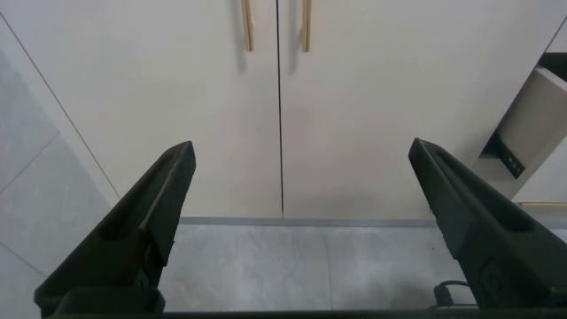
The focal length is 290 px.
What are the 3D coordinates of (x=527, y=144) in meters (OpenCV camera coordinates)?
(0.419, -0.032, 0.490)

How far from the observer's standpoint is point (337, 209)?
0.719 metres

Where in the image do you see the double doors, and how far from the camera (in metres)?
[355,105], 0.511 metres

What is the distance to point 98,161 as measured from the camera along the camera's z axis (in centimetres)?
61.5

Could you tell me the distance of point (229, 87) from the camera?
1.603 ft

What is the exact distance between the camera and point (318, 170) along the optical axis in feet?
2.049

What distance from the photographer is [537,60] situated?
450 millimetres

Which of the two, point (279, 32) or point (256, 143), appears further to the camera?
point (256, 143)

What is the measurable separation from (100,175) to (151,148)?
16.5 cm

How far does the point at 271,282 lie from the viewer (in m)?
0.729

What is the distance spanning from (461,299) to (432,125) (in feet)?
1.563

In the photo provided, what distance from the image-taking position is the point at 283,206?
710 mm

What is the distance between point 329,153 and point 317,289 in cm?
35.6

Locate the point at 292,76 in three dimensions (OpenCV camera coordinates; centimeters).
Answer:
(1.4, -14.2, 47.3)

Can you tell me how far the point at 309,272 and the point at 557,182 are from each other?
1.783ft

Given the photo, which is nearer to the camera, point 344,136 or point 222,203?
point 344,136

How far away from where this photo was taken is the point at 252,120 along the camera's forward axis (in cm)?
53.4

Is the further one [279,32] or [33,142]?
[33,142]
